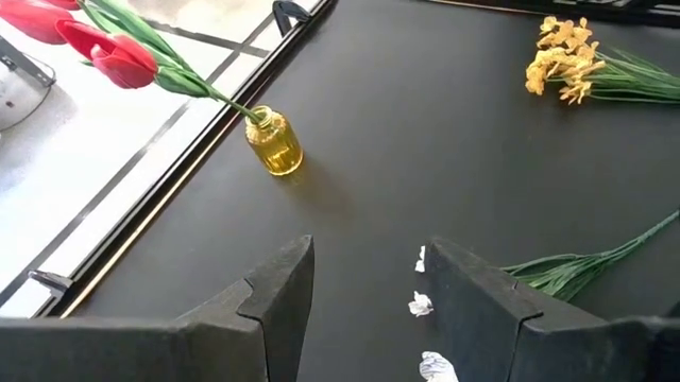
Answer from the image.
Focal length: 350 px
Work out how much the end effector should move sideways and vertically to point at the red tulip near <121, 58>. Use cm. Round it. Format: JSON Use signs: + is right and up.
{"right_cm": -15, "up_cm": 6}
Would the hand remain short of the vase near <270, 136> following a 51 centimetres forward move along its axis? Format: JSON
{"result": false}
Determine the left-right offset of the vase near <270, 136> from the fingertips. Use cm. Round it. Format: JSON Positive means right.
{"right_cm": -10}
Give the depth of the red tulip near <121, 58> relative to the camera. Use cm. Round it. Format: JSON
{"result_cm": 21}
